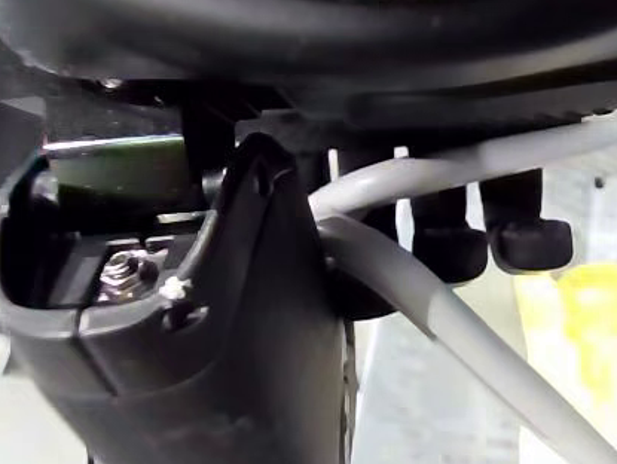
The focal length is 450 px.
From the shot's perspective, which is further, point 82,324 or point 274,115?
point 274,115

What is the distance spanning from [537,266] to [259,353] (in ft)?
0.30

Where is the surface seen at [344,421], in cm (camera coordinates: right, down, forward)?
(0.8, 4.0, 9.7)

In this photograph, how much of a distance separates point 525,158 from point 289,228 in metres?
0.07

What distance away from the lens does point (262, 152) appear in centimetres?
6.4

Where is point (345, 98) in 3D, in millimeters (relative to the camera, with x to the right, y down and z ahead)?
(5, -18, 61)

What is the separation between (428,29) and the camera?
0.158 feet

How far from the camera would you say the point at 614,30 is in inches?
1.91

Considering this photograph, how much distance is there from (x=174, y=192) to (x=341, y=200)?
0.149 ft

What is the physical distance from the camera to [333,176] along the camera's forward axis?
0.11 metres

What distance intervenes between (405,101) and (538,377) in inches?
3.47

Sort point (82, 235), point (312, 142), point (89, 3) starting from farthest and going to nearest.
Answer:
point (312, 142) > point (82, 235) > point (89, 3)

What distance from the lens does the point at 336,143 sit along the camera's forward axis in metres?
0.10

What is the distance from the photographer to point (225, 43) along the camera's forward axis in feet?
0.16

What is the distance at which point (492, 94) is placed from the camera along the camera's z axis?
6.2 centimetres

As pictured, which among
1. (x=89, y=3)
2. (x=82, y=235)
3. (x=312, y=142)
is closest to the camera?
(x=89, y=3)

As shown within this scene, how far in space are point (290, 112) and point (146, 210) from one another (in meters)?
0.03

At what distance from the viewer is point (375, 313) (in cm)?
9.8

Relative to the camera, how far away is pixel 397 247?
0.317 feet

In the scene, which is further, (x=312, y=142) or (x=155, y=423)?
(x=312, y=142)

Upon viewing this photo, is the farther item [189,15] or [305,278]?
[305,278]

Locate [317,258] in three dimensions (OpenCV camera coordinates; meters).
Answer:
(0.002, 0.005, 0.080)

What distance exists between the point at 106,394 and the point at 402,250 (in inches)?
2.44
